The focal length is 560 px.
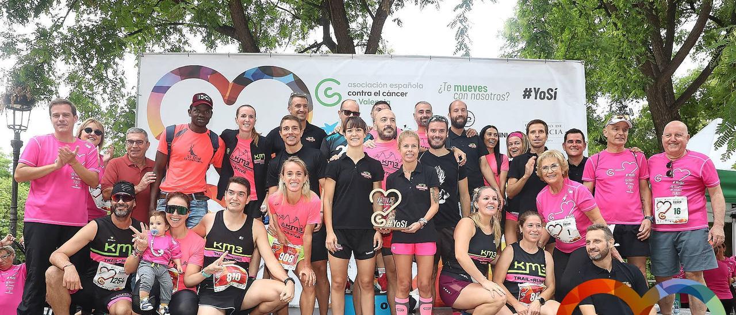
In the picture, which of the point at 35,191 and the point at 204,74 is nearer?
the point at 35,191

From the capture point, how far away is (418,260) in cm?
455

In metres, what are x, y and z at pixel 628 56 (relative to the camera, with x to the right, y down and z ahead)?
(4.19, -1.63, 8.95)

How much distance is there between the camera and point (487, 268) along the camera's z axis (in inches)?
185

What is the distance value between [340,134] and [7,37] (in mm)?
5077

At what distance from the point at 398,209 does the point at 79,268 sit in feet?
8.59

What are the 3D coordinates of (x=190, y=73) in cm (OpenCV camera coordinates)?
(-212, -100, 662)

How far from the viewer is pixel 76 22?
8.11m

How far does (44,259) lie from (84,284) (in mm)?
371

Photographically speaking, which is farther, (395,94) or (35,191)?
(395,94)

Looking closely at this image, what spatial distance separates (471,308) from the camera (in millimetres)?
4484

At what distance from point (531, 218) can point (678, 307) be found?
2.84m

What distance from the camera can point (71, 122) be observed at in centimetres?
465

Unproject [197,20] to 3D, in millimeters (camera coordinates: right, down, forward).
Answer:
(-2743, -2197, 8930)

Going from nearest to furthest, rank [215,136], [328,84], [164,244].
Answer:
[164,244]
[215,136]
[328,84]

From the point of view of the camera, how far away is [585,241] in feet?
15.5

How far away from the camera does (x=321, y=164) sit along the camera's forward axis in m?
4.93

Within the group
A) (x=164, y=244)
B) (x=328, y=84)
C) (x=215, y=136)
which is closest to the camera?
(x=164, y=244)

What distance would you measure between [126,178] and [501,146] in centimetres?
412

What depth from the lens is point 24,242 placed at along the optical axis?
4.49m

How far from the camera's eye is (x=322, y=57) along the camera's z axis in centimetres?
663

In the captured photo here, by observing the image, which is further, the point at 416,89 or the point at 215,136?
the point at 416,89

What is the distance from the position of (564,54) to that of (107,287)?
7.29 m
